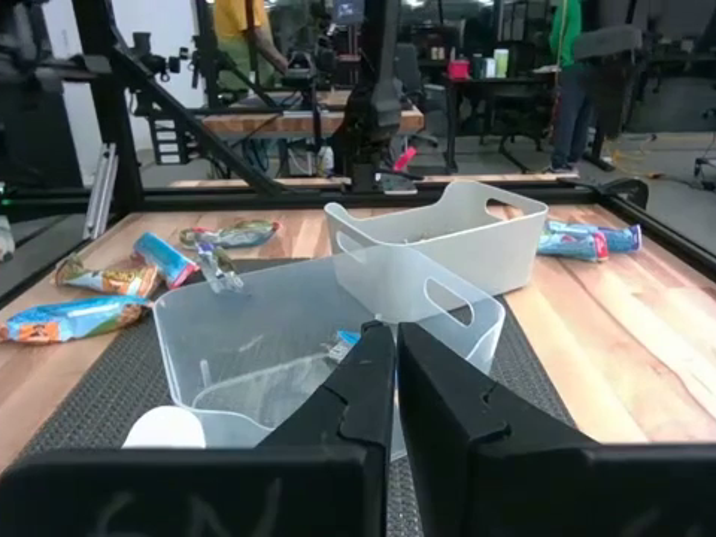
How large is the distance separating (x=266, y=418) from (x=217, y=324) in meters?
0.075

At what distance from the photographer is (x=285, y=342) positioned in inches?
15.04

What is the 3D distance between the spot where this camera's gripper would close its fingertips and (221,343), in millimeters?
275

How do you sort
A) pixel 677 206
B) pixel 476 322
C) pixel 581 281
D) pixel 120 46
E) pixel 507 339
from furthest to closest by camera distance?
pixel 677 206
pixel 120 46
pixel 581 281
pixel 507 339
pixel 476 322

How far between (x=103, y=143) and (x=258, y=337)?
509 millimetres

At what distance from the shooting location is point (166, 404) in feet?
1.127

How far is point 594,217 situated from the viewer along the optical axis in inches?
27.38

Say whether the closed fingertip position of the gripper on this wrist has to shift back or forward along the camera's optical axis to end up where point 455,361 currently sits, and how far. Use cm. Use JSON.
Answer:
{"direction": "back", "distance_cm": 2.5}

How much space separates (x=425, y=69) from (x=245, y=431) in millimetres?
4323

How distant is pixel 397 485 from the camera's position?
0.919ft

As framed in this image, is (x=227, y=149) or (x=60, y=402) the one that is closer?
(x=60, y=402)

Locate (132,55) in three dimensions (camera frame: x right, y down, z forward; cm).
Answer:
(-31.8, -30.0, 68.0)

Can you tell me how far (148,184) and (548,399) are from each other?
0.779m

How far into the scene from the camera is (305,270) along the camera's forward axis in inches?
14.41

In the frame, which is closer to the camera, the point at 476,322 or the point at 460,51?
the point at 476,322

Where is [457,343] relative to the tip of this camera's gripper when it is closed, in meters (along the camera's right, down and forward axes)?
(0.060, 0.036, 0.239)

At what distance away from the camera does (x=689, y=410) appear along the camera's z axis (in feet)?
1.082

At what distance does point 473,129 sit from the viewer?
4441 millimetres

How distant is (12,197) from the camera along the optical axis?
0.774 metres

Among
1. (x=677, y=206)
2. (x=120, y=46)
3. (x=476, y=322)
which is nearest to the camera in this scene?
(x=476, y=322)

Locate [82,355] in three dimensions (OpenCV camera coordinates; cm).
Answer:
(-22.7, 7.2, 40.0)

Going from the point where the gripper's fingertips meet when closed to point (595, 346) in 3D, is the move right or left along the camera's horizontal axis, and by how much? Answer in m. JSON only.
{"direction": "right", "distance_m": 0.187}

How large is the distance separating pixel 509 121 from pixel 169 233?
4235mm

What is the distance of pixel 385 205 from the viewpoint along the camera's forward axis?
747mm

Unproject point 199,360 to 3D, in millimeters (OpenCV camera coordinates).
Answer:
(-115, 66, 351)

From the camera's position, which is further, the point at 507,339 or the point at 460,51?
the point at 460,51
